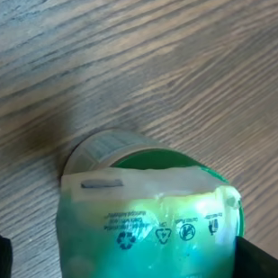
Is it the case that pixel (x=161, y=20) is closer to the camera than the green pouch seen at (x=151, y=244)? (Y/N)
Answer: N
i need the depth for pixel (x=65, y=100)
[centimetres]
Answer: roughly 17.0 cm
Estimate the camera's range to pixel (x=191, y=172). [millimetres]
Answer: roughly 92 mm
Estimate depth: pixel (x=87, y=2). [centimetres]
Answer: roughly 16.4 cm
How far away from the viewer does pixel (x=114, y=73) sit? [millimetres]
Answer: roughly 178 mm
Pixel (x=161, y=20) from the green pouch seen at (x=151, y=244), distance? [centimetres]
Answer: roughly 14.7 cm
